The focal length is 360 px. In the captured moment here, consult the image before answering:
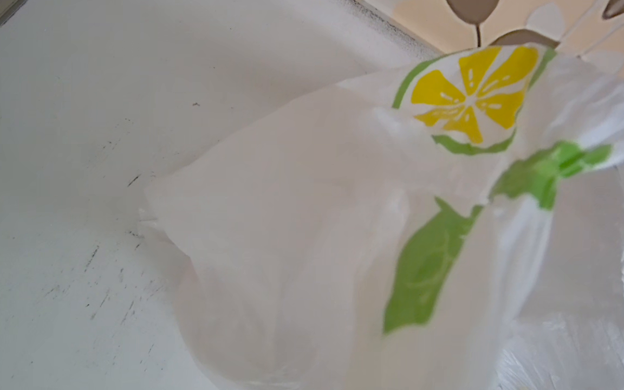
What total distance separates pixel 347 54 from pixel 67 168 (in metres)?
0.32

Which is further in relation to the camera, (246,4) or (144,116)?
(246,4)

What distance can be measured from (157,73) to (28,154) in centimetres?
12.6

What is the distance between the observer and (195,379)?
27.3cm

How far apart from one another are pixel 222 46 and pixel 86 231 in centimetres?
22.1

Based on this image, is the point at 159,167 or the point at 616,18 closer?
the point at 159,167

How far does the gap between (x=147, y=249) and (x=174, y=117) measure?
122 mm

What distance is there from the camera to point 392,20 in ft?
1.77

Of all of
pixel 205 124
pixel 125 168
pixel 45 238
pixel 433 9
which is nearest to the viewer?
pixel 45 238

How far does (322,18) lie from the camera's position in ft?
1.57

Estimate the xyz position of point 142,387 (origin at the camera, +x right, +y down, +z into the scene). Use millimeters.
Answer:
(-122, 132, 263)

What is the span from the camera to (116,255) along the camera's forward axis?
29.7cm

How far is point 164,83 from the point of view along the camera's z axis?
37.4 cm

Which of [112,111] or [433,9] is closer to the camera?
[112,111]

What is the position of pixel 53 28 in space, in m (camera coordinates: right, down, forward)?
(-0.225, -0.133, 0.365)

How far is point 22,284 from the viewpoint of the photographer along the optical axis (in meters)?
0.27

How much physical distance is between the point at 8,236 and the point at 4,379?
94mm

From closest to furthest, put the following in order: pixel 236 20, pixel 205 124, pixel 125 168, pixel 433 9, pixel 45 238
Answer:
pixel 45 238 < pixel 125 168 < pixel 205 124 < pixel 236 20 < pixel 433 9

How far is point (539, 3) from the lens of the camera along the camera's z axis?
46.2 cm

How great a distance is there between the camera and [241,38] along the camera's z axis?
0.43 meters

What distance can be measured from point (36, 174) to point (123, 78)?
110 millimetres

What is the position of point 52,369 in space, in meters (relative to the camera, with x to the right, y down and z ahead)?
(-0.177, 0.113, 0.254)

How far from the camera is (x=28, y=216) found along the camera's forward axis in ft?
0.96
